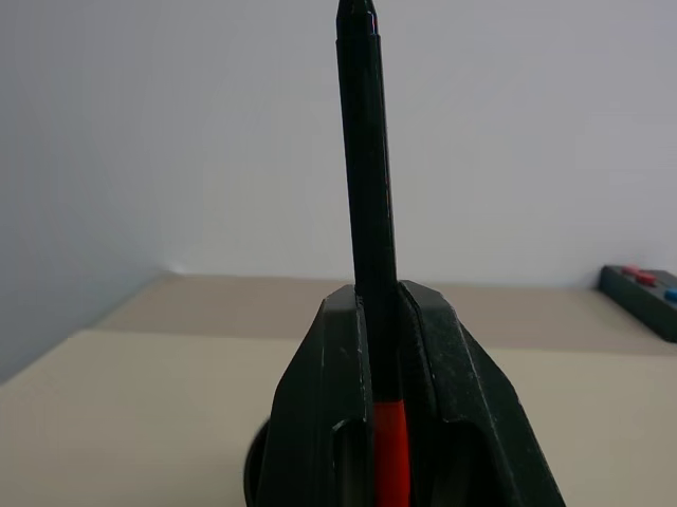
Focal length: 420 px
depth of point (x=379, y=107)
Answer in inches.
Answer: 3.6 inches.
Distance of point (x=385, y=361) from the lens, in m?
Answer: 0.093 meters.
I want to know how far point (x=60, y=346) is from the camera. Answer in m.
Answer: 0.399 meters.
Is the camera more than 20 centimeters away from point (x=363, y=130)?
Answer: No.
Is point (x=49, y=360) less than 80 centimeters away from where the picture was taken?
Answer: Yes.
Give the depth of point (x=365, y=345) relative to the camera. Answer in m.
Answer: 0.074 meters.
